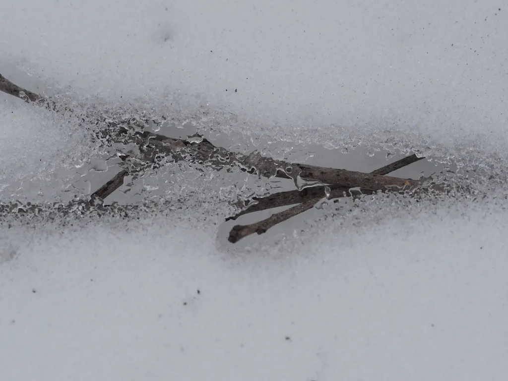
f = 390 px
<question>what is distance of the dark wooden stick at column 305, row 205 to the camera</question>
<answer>20.0cm</answer>
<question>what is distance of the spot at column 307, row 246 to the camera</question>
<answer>20.6cm</answer>
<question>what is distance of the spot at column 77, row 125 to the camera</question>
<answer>20.8cm</answer>
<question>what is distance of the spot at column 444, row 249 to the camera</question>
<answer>20.5cm</answer>
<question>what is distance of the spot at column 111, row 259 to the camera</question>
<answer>20.6cm</answer>
